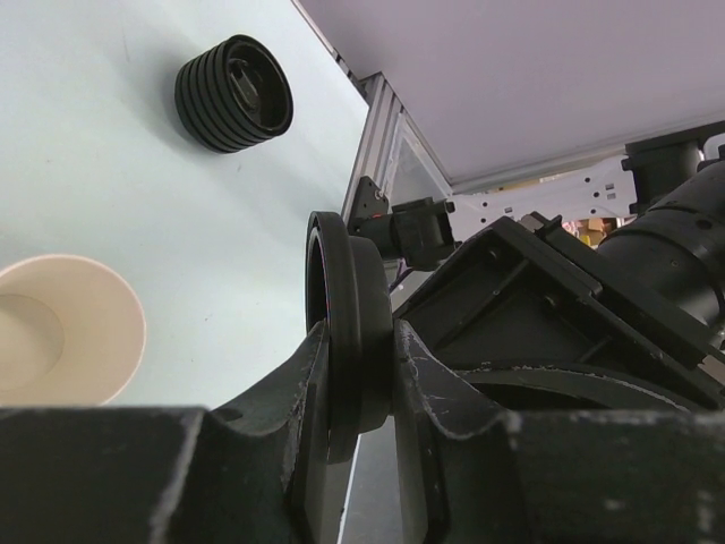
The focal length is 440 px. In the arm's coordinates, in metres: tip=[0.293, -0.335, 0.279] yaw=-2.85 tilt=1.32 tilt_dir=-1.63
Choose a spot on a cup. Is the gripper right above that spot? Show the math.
Cup: pixel (71, 316)
Where the gripper would land: (51, 361)
Offset right in the picture ≈ 0.002 m
Offset up in the picture ≈ 0.029 m
Picture right, in the arm's axes = (cos(yaw), sin(yaw)) = (cos(-2.85), sin(-2.85)) = (-0.958, -0.287)
Picture up, in the arm's axes = (-sin(yaw), cos(yaw)) = (0.287, -0.958)
Move = offset right × picture right + offset up × picture up = 0.002 × (-0.958, -0.287) + 0.029 × (0.287, -0.958) = (0.006, -0.028) m
Target = tip + move = (0.293, -0.335) + (0.006, -0.028) = (0.299, -0.363) m
Distance to move = √(0.006² + (-0.028)²) = 0.029 m
Lined up (within 0.02 m)? 0.029 ≥ 0.02, so no
